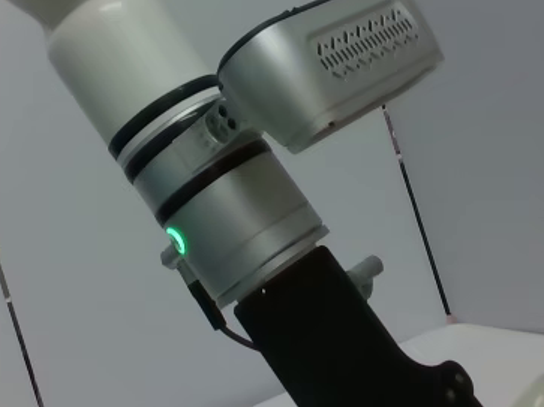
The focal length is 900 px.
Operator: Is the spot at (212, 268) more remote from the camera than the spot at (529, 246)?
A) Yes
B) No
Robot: B)
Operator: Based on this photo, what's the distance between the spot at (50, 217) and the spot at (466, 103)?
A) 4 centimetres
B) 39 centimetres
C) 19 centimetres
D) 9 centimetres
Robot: B)
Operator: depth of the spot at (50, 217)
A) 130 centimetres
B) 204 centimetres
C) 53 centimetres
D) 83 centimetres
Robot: D)
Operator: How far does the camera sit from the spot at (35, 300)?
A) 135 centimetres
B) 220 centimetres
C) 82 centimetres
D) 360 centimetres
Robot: C)
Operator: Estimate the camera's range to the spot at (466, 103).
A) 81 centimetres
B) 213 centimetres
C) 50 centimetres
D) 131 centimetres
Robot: A)
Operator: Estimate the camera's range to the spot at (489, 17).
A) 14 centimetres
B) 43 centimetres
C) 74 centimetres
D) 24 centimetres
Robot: C)
